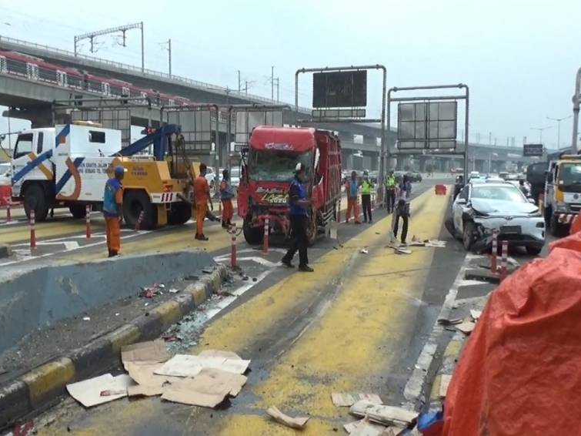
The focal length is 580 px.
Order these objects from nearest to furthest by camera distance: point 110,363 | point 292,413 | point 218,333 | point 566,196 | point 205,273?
point 292,413 < point 110,363 < point 218,333 < point 205,273 < point 566,196

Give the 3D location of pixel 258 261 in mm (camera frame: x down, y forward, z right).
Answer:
(879, 11750, -654)

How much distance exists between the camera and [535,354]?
203 cm

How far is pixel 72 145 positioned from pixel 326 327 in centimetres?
1343

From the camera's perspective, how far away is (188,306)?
7675mm

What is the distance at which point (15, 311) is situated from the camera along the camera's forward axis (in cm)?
553

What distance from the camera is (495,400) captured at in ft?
6.95

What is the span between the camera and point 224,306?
810 centimetres

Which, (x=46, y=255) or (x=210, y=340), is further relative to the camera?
(x=46, y=255)

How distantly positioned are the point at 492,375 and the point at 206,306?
6.20 metres

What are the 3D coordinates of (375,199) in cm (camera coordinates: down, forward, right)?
(-96, 3066, 451)

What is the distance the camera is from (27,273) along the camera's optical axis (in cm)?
579

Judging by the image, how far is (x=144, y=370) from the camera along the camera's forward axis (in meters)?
5.47

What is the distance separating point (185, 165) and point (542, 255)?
10.1m

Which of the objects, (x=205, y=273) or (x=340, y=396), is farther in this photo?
(x=205, y=273)

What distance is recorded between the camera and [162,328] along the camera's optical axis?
682cm

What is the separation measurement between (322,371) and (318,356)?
1.44ft

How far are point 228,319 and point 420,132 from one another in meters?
19.7

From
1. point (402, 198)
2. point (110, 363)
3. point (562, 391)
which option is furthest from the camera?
point (402, 198)

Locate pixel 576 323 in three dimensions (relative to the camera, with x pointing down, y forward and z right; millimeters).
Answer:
(350, 1935, 954)

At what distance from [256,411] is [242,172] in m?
10.0

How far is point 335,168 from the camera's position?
16876 millimetres

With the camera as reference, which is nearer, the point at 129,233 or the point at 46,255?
the point at 46,255
